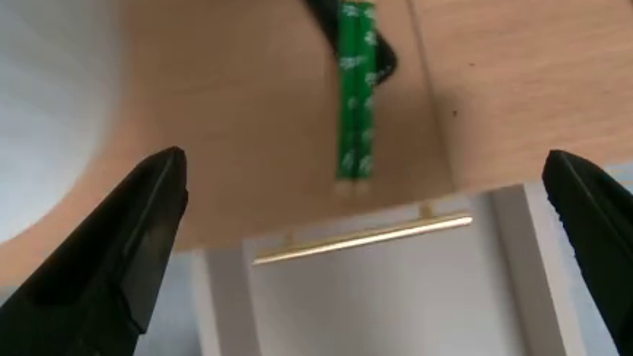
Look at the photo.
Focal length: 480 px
please estimate depth for the point at (449, 329)
In m, please. Digits only. Answer: 0.543
please estimate depth for the point at (578, 126)
In m, please. Digits only. Answer: 0.184
please estimate depth for the point at (601, 346)
In m, please. Digits only. Answer: 0.799
please estimate depth for the point at (228, 155)
In m, please. Digits only. Answer: 0.205
